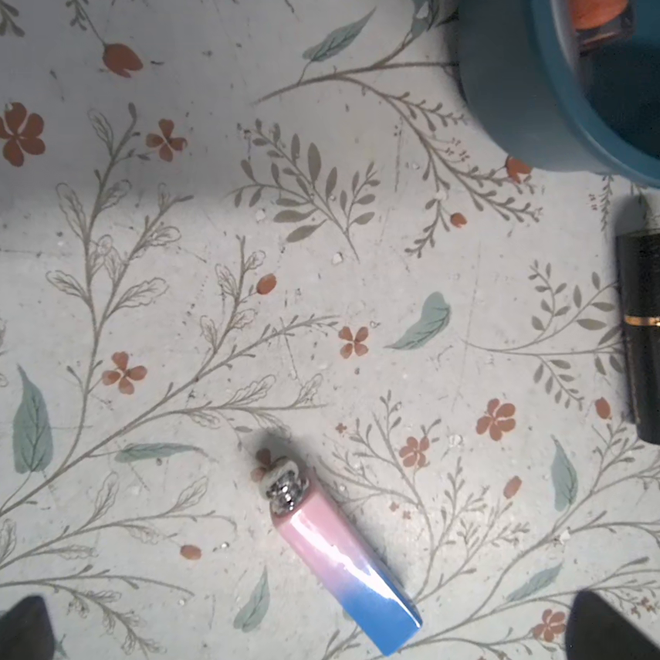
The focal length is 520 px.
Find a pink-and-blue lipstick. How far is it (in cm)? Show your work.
Location: (313, 523)
Opposite edges: (270, 470), (405, 642)
Apparent size = √((405 - 270)² + (642 - 470)²) = 219 px
Physical size ≈ 8.1 cm
Distance from the camera = focal length × physical size / apparent size = 520 × 8.1 / 219 = 19.2 cm
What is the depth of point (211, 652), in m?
0.205
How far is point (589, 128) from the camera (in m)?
0.126
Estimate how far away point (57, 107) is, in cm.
16.6
